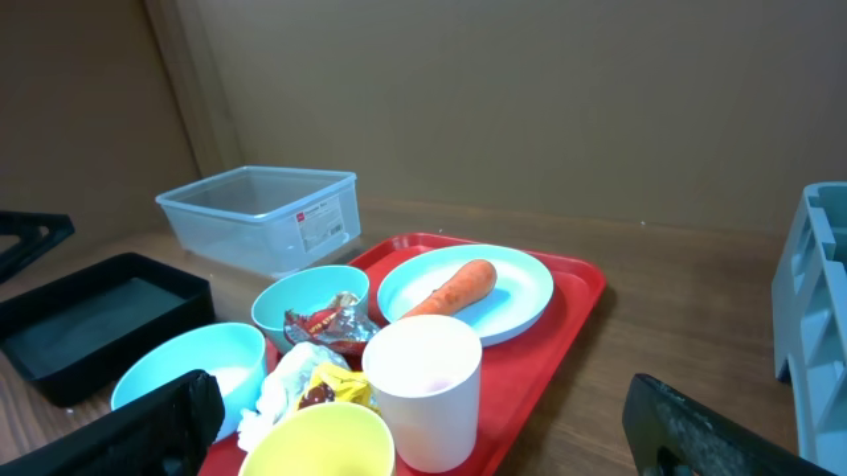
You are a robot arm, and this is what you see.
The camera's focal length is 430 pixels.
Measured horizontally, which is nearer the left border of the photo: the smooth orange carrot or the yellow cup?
the yellow cup
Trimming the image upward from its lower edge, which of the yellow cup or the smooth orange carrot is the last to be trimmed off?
the smooth orange carrot
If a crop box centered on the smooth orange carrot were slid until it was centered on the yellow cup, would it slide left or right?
left
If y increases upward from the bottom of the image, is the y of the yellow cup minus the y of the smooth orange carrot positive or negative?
negative
